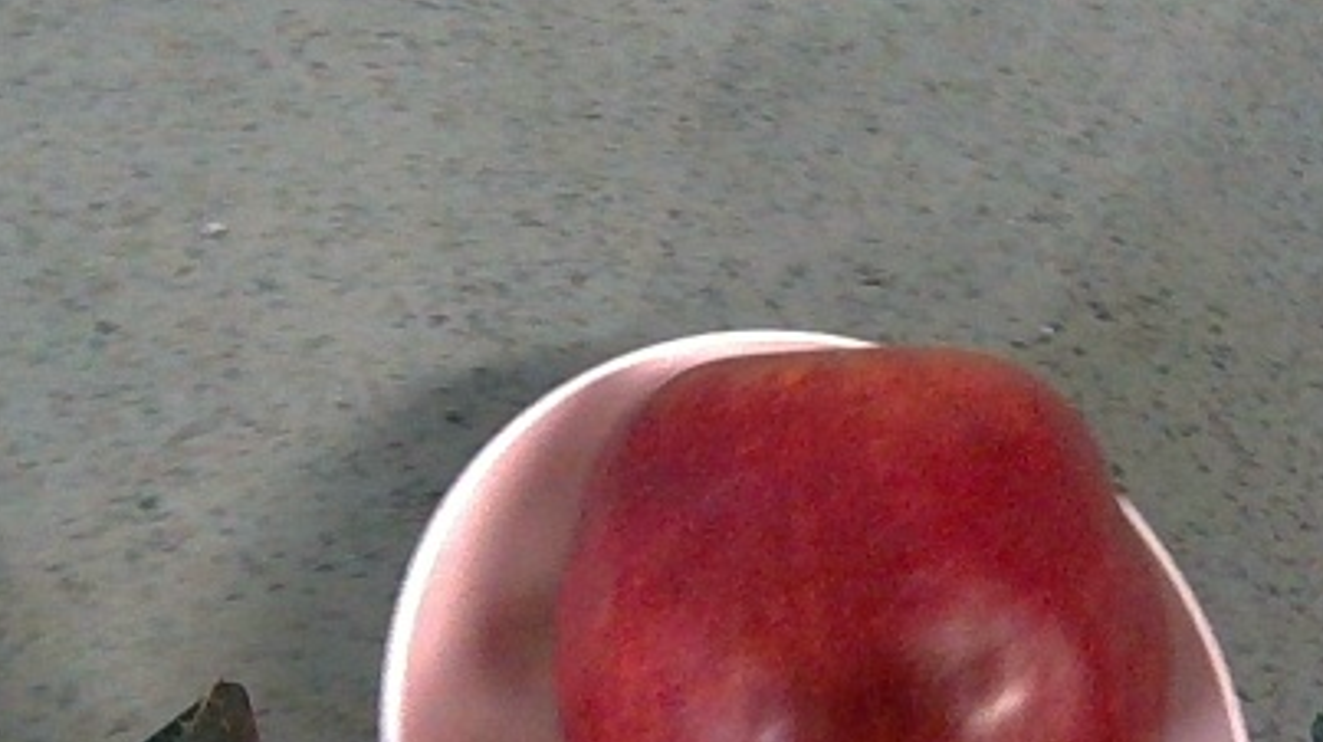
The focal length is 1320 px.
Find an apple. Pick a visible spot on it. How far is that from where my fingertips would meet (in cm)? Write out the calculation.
Where the fingertips would meet: pixel (769, 741), depth ≈ 10.2 cm
Apple: pixel (865, 651), depth ≈ 14.0 cm
Ahead = object depth − fingertip depth = 14.0 − 10.2 = 3.8 cm
Right of the fingertips ≈ 1.4 cm
Down from the fingertips ≈ -0.2 cm
Distance = √(ahead² + right² + down²) = √(3.8² + 1.4² + (-0.2)²) = 4.1 cm
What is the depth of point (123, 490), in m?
0.213
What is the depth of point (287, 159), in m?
0.256
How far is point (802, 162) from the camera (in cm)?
28.4
